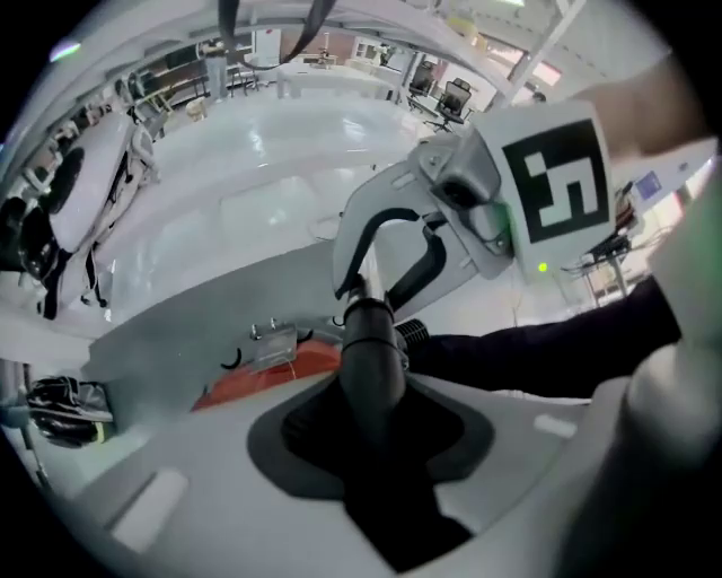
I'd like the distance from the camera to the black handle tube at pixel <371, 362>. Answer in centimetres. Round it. 9 cm.
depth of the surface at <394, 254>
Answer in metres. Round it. 0.76 m.
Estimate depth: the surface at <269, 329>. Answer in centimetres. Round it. 23 cm.
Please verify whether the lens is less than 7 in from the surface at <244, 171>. No.
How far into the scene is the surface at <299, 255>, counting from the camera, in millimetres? 640 mm.
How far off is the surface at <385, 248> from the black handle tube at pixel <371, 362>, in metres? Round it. 0.71 m.
